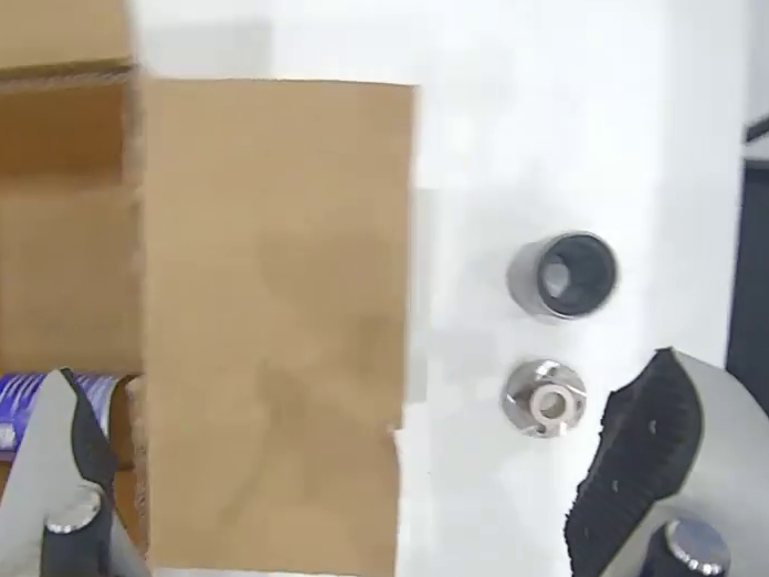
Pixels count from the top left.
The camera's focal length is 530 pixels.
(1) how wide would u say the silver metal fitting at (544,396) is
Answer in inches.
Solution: 2.3 inches
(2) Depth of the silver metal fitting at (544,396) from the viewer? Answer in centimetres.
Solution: 37.1 centimetres
